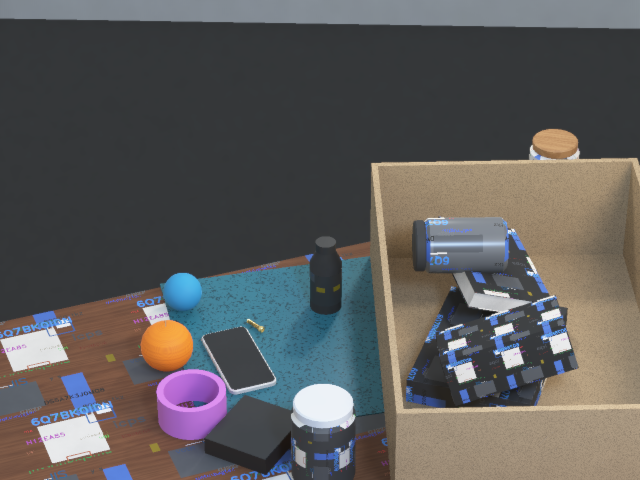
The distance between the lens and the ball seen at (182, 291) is 2.9 metres.
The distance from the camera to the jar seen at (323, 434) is 2.5 metres.
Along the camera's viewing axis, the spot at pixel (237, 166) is 4.9 metres out.
